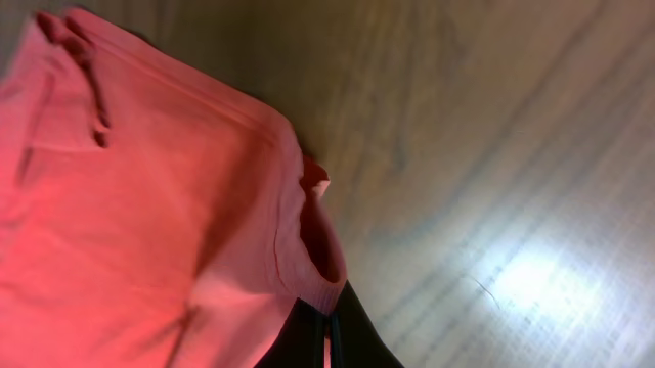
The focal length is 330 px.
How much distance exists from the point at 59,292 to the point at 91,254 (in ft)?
0.17

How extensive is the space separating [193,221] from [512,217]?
21.4 cm

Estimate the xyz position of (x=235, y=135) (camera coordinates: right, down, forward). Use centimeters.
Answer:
(-6.0, -3.2, 22.5)

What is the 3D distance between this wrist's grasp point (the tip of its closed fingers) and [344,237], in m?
0.13

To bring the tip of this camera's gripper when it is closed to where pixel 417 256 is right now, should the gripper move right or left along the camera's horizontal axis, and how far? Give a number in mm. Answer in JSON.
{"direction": "right", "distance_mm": 61}

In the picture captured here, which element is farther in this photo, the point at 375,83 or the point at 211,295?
the point at 211,295

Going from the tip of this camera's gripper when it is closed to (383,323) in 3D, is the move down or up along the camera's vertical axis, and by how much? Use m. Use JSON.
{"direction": "down", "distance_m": 0.063}

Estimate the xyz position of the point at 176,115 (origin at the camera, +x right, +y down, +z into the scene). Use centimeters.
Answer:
(-10.3, -4.7, 23.0)

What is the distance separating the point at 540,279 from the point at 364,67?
0.564 feet

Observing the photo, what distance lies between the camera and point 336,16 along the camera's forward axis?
20.2 centimetres

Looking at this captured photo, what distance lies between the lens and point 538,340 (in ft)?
0.70

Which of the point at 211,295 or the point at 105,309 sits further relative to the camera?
the point at 105,309

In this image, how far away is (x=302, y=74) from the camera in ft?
0.69

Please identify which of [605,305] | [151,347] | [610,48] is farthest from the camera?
[151,347]

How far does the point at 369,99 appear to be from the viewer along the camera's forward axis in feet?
0.68

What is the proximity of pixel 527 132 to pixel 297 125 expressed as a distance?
139mm

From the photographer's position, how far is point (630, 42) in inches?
7.03

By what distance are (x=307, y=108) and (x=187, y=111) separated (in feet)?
0.28

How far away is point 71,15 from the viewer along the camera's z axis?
0.23m

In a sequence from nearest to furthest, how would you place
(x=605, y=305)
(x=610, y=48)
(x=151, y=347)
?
(x=610, y=48), (x=605, y=305), (x=151, y=347)

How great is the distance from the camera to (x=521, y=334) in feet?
0.70

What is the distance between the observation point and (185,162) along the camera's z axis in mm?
234

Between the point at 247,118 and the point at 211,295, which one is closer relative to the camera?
the point at 247,118

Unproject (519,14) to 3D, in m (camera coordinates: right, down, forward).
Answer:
(0.110, -0.095, 0.185)

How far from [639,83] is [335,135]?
171 millimetres

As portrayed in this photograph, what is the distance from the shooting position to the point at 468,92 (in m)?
0.20

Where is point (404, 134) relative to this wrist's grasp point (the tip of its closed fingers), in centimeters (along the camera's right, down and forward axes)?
(5.0, -6.5, 11.2)
